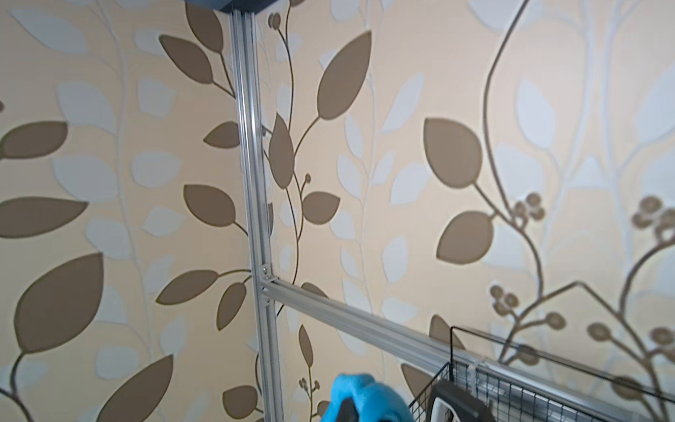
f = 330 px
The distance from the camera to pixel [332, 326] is 596 mm.
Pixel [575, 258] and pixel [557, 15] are 222 mm apart.
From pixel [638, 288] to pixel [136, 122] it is 728 mm.
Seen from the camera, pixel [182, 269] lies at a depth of 667 mm.
